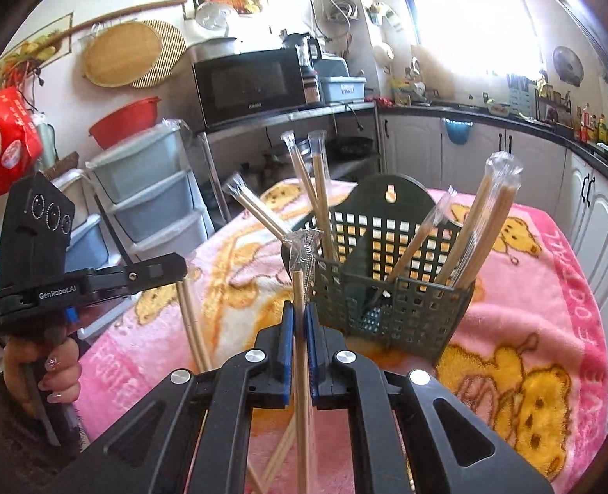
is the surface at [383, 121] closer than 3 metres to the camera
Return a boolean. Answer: True
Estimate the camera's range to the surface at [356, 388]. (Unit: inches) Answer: 2.5 inches.
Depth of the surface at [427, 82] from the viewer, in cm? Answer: 134.8 centimetres.
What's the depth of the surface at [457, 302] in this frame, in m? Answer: 0.154 metres.
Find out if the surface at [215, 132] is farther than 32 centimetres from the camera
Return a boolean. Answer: True
